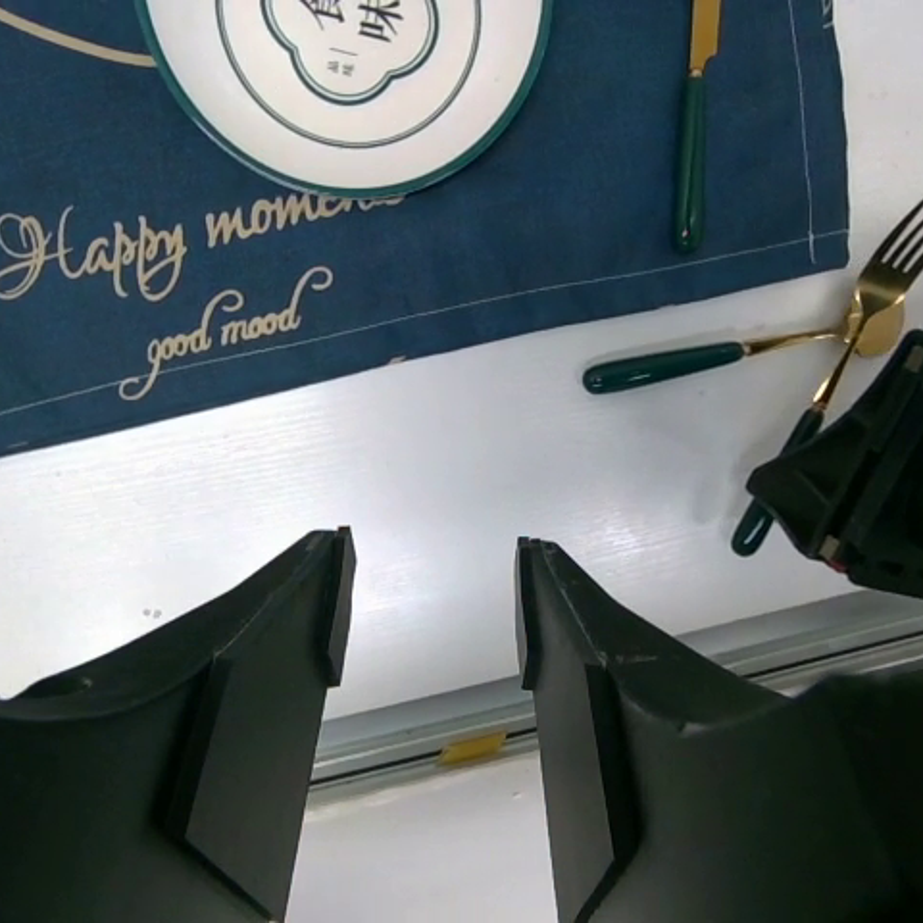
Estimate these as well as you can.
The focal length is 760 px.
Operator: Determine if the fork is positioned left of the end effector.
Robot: Nope.
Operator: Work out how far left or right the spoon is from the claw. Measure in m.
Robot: 0.114 to the right
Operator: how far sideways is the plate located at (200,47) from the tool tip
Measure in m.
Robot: 0.110 to the left
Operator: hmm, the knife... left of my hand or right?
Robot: right
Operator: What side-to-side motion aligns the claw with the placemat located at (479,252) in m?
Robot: 0.014 to the right
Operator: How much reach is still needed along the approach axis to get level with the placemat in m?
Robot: 0.234
